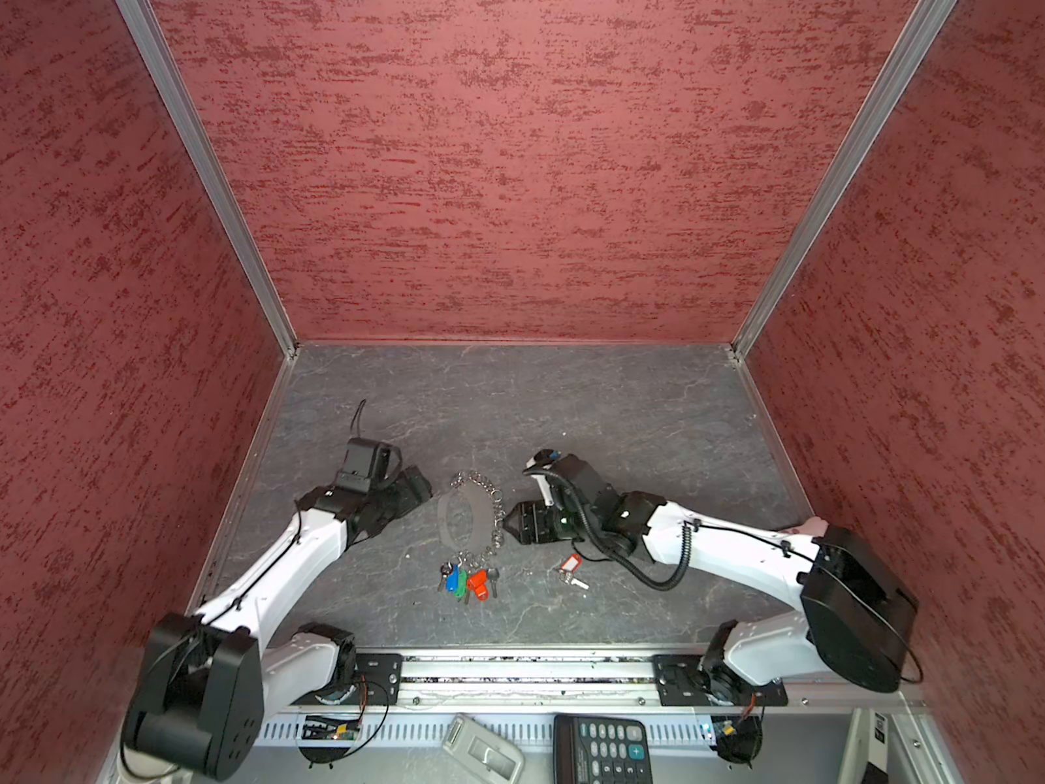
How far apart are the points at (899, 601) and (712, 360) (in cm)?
82.2
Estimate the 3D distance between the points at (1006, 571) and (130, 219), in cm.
133.8
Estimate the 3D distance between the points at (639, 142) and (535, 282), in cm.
36.4
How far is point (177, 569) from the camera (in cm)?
83.8
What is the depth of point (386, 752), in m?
0.70
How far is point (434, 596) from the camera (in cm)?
83.6
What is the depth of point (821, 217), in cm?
97.7
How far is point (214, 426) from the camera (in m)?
0.95
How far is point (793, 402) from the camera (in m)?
1.08
